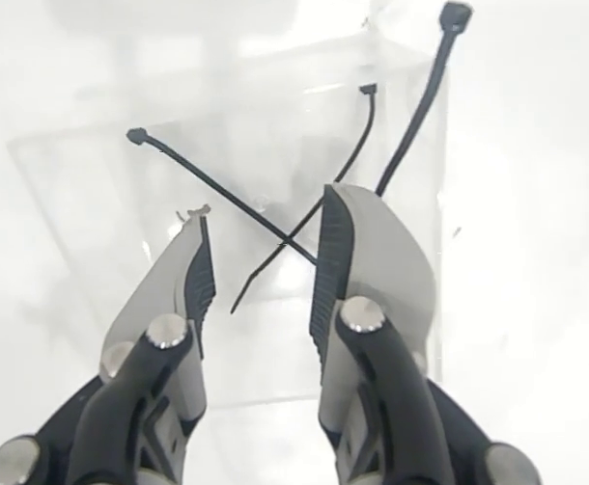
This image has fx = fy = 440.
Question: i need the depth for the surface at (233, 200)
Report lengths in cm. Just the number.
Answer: 14

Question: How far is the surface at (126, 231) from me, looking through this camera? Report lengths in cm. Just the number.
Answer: 15

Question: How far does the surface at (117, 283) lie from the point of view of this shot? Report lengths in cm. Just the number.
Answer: 16

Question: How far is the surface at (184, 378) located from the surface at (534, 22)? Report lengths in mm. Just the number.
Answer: 127

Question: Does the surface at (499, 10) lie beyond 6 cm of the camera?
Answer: yes

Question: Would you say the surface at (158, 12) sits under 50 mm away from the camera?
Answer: no

